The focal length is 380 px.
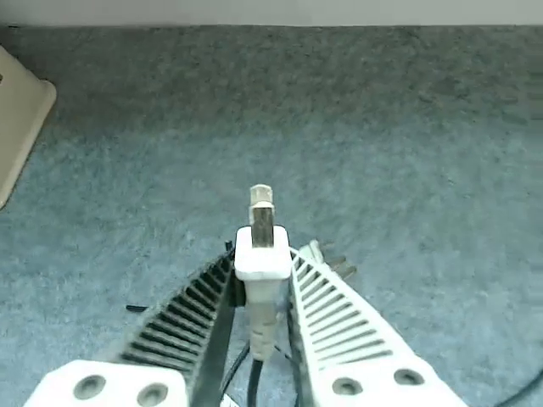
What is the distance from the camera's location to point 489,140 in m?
0.304

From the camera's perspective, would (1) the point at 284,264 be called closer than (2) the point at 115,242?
Yes

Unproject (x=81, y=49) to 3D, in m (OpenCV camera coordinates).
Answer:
(-0.197, -0.160, 0.399)

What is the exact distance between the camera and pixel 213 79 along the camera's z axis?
36.1cm

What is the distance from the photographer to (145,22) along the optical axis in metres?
0.394

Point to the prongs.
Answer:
(261, 213)

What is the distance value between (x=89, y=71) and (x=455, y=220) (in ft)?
1.205

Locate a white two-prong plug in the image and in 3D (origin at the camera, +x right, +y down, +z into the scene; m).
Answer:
(261, 242), at (-0.003, 0.012, 0.118)

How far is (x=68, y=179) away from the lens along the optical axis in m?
0.357

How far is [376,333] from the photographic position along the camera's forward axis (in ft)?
0.291

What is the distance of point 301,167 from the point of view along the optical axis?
1.056 ft

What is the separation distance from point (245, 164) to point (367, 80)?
130 mm

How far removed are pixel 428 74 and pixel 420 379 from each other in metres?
0.309

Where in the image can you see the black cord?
[255, 382]

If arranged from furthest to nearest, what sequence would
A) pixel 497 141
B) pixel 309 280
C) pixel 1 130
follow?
1. pixel 1 130
2. pixel 497 141
3. pixel 309 280

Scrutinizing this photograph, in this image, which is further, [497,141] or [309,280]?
[497,141]

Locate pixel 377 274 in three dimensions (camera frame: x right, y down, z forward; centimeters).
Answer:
(7.9, 5.3, 28.8)

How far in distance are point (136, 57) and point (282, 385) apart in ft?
1.083

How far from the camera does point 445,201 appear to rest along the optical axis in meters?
0.295

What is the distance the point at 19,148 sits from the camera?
371mm
